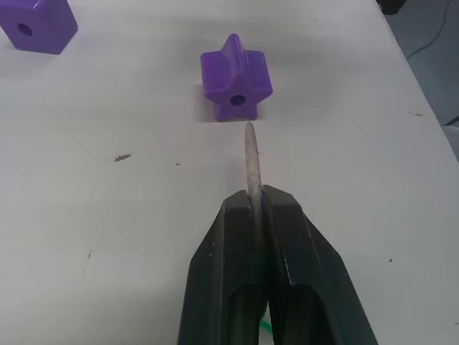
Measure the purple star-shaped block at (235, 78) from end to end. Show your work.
True size ≈ 3.9 cm
Endpoints: (226, 40), (245, 120)
Apparent size = √((245 - 226)² + (120 - 40)²) = 82 px
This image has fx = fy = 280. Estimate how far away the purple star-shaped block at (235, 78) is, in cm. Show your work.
Distance from the camera = focal length · true size / apparent size = 280 · 3.9 / 82 = 13.3 cm
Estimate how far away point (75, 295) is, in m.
0.095
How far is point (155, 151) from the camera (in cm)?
13.0
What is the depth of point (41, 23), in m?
0.153
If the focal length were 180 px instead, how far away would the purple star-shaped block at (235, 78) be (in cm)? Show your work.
Distance from the camera = focal length · true size / apparent size = 180 · 3.9 / 82 = 8.6 cm
